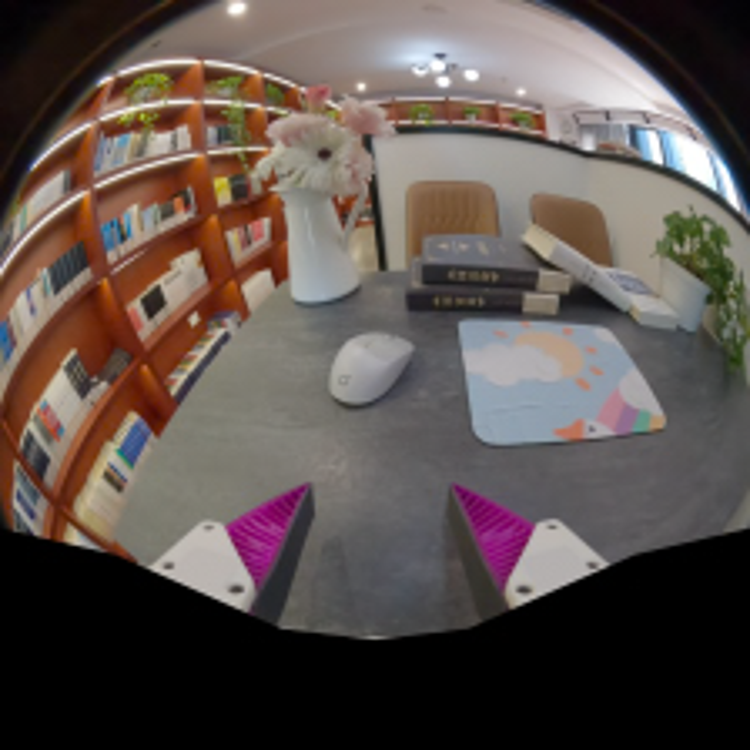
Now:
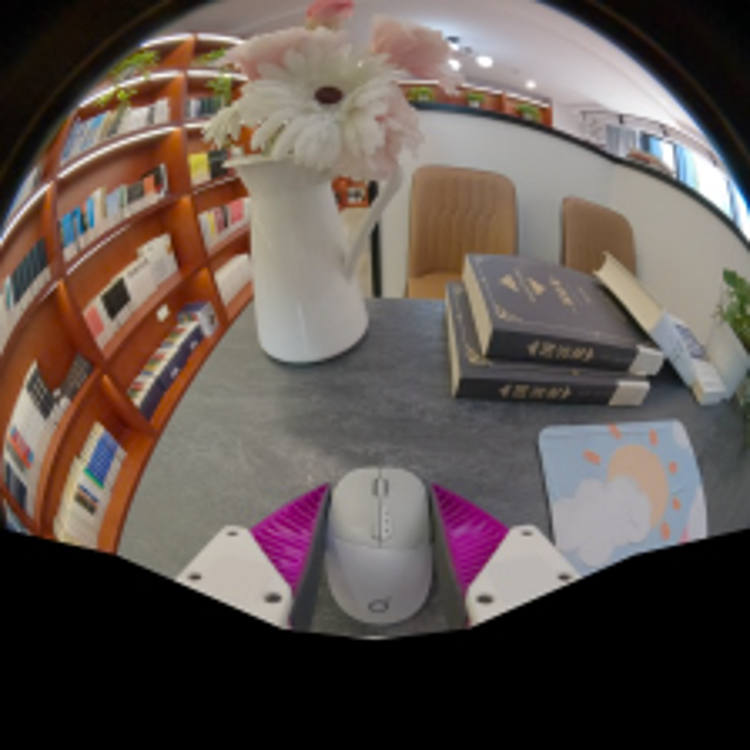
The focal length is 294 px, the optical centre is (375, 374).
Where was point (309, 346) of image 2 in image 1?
[322, 291]
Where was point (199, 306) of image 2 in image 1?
[227, 314]
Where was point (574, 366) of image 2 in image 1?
[487, 286]
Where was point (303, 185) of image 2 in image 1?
[316, 200]
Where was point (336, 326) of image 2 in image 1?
[338, 279]
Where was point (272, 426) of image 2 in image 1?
[299, 329]
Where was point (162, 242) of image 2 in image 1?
[193, 256]
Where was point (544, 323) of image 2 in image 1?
[457, 260]
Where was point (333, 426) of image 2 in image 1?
[334, 325]
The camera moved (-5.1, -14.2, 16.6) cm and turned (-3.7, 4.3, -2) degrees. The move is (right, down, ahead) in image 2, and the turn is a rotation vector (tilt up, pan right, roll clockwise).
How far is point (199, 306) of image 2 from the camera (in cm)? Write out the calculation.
In image 1: (227, 314)
Lens distortion: too large to triangulate
Depth ≈ 146.2 cm
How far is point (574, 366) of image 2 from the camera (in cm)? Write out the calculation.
In image 1: (487, 286)
Lens distortion: too large to triangulate
Depth ≈ 23.0 cm
